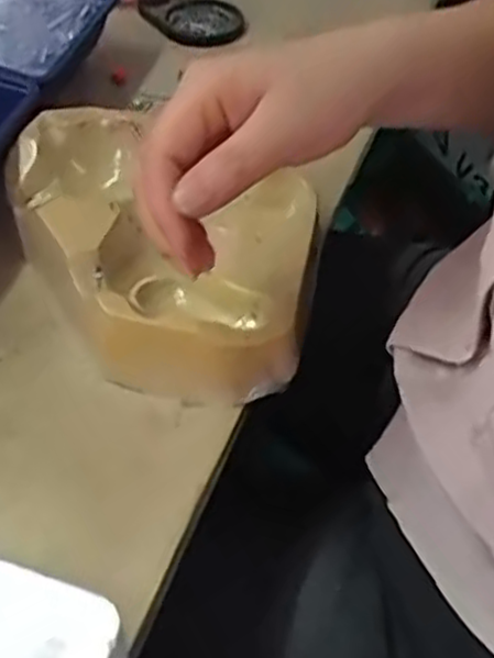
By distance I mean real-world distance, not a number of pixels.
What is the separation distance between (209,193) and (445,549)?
0.621ft

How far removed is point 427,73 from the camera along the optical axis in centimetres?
39.0

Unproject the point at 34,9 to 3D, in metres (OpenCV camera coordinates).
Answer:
(-0.150, -0.226, 0.559)

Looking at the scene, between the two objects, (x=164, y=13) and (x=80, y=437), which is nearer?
(x=80, y=437)

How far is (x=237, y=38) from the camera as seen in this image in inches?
25.89

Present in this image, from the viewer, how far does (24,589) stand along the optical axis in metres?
0.31

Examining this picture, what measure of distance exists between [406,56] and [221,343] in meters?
0.16

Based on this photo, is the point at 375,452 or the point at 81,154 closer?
the point at 375,452

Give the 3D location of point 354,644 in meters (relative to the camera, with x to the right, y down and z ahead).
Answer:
(0.053, 0.156, 0.415)

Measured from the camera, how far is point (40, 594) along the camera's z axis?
12.16 inches

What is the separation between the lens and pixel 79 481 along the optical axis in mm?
386

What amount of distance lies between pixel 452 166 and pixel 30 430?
0.81 meters

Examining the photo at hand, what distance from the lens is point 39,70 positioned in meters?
0.56

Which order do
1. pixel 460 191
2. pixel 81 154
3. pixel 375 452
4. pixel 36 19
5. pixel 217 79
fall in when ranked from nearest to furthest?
pixel 217 79, pixel 375 452, pixel 81 154, pixel 36 19, pixel 460 191

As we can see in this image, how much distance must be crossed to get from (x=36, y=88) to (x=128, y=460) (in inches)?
10.15

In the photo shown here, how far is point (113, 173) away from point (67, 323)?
0.342 feet

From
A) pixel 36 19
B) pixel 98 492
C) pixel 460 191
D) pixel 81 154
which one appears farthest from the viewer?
pixel 460 191

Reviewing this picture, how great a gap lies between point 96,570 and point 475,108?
0.29m

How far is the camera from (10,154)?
0.48 meters

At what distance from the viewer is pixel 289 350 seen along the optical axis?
407mm

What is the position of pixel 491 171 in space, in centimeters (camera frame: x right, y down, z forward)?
(30.7, -19.9, 103.3)

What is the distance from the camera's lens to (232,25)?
659mm

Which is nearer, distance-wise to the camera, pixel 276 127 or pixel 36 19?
pixel 276 127
